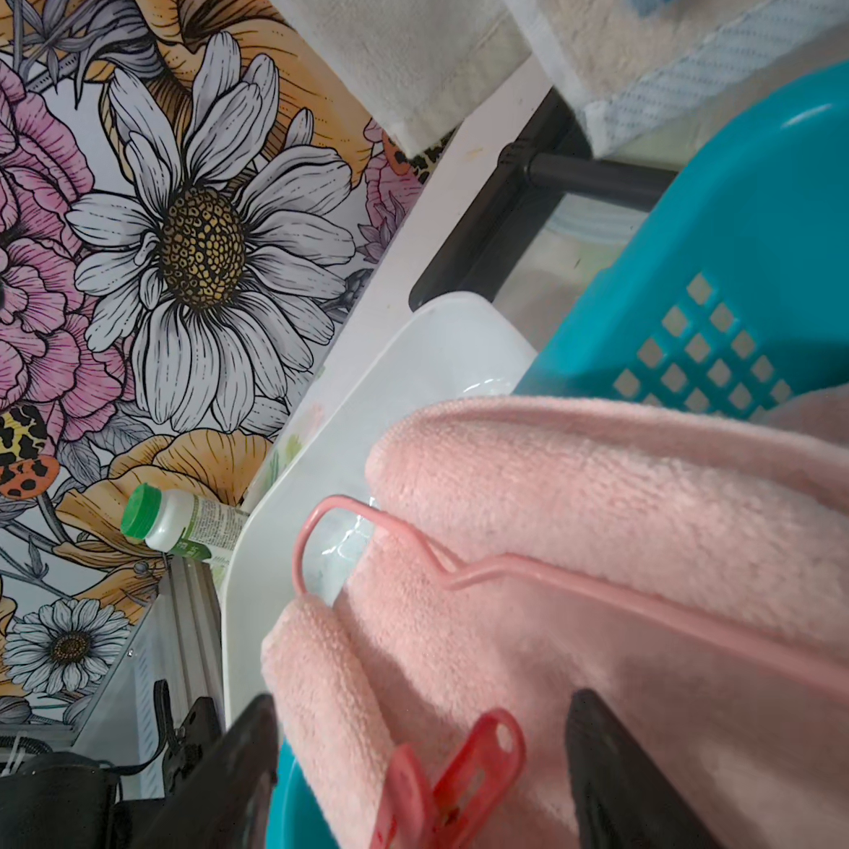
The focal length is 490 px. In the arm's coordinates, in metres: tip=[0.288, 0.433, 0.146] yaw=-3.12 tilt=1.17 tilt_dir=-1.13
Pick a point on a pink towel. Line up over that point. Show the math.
Pink towel: pixel (748, 522)
Going straight down, the gripper lands at: (509, 718)
Gap right in the picture ≈ 0.060 m
Gap up in the picture ≈ 0.028 m
Picture right, in the arm's axes = (cos(yaw), sin(yaw)) = (cos(-3.12), sin(-3.12)) = (-1.000, -0.022)
Picture up, in the arm's axes = (-sin(yaw), cos(yaw)) = (0.022, -1.000)
Move = gap right × picture right + gap up × picture up = 0.060 × (-1.000, -0.022) + 0.028 × (0.022, -1.000) = (-0.059, -0.029) m
New position = tip + move = (0.288, 0.433) + (-0.059, -0.029) = (0.229, 0.404) m
Distance to move = √((-0.059)² + (-0.029)²) = 0.066 m
Lined up to begin with (within 0.02 m)? 0.066 ≥ 0.02, so no
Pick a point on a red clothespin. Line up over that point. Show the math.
Red clothespin: pixel (426, 817)
Going straight down, the gripper lands at: (509, 718)
Gap right in the picture ≈ -0.015 m
Gap up in the picture ≈ -0.018 m
Picture right, in the arm's axes = (cos(yaw), sin(yaw)) = (cos(-3.12), sin(-3.12)) = (-1.000, -0.022)
Picture up, in the arm's axes = (-sin(yaw), cos(yaw)) = (0.022, -1.000)
Move = gap right × picture right + gap up × picture up = -0.015 × (-1.000, -0.022) + (-0.018) × (0.022, -1.000) = (0.015, 0.018) m
New position = tip + move = (0.288, 0.433) + (0.015, 0.018) = (0.303, 0.451) m
Distance to move = √(0.015² + 0.018²) = 0.023 m
Lined up to begin with (within 0.02 m)? 0.023 ≥ 0.02, so no
